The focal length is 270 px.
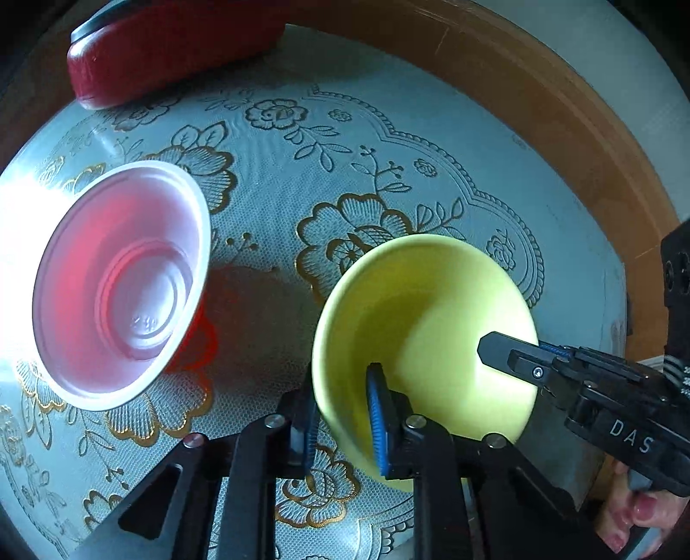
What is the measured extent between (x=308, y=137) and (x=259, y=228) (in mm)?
96

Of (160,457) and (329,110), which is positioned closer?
(160,457)

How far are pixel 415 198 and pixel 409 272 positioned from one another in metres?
0.083

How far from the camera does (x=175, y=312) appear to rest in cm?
12.7

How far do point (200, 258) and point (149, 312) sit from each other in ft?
0.254

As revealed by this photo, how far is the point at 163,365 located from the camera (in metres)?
0.070

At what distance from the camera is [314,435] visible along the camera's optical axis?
78 mm

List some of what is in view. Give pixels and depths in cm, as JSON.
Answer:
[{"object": "red bowl", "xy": [120, 284], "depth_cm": 11.9}, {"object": "yellow bowl", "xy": [431, 310], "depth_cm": 14.0}]

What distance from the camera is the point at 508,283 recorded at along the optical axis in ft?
0.391

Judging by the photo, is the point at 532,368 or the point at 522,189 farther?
the point at 522,189

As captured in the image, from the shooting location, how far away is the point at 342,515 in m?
0.111

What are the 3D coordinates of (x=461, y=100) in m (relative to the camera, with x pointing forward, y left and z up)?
(0.266, -0.165, 0.279)

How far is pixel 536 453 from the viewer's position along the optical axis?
0.140 meters

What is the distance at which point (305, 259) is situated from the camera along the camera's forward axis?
15.1 centimetres

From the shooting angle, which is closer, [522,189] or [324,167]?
[324,167]

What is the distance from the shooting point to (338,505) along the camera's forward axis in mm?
113

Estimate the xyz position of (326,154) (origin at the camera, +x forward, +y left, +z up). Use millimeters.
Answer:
(180, 13, 110)
